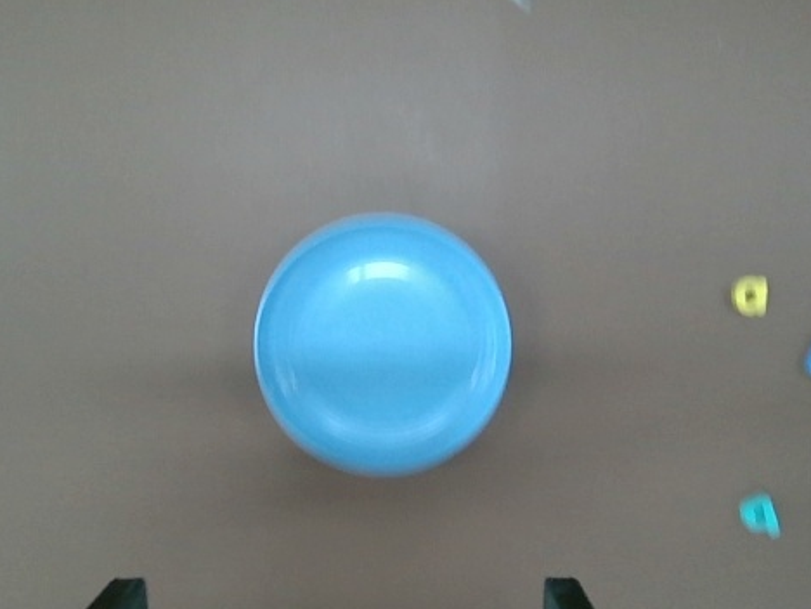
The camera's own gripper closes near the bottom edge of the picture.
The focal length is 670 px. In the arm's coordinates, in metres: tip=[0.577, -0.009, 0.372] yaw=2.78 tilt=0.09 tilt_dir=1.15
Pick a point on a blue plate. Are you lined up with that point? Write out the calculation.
Blue plate: at (382, 330)
Going straight down, the gripper lands at: (379, 333)
Offset right in the picture ≈ 0.002 m
Offset up in the picture ≈ 0.003 m
Picture right, in the arm's axes = (cos(yaw), sin(yaw)) = (cos(2.78), sin(2.78)) = (-0.935, 0.354)
Picture up, in the arm's axes = (-sin(yaw), cos(yaw)) = (-0.354, -0.935)
Move = offset right · picture right + offset up · picture up = 0.002 · (-0.935, 0.354) + 0.003 · (-0.354, -0.935) = (-0.003, -0.002) m
Goal = tip + move = (0.577, -0.009) + (-0.003, -0.002) = (0.574, -0.011) m
Distance to move = √((-0.003)² + (-0.002)²) = 0.004 m
Lined up (within 0.02 m)? 0.004 < 0.02, so yes
